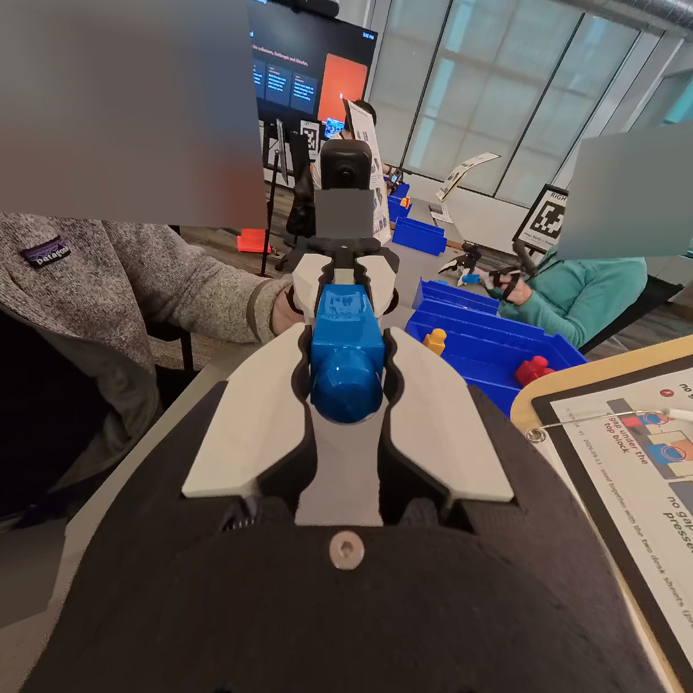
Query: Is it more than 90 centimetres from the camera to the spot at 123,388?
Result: no
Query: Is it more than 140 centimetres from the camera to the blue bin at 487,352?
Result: no
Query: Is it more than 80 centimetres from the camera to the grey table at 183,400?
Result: no
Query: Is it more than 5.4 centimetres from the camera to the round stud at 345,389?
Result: yes
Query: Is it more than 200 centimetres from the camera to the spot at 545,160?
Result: yes
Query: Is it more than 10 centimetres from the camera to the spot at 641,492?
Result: yes
